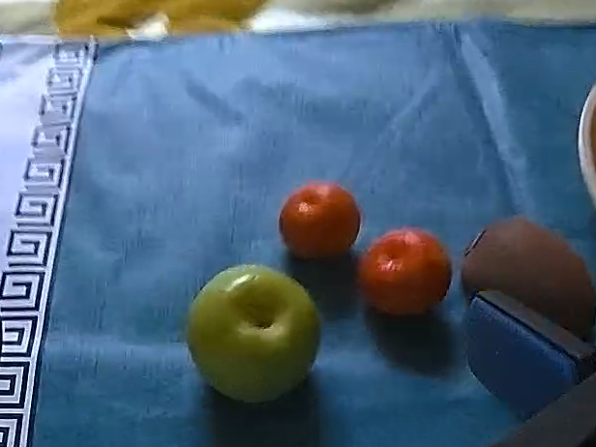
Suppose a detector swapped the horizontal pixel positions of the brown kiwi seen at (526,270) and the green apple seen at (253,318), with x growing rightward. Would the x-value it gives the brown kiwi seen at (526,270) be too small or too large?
Too small
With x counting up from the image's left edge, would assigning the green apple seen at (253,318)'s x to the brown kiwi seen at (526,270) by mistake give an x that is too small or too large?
Too small
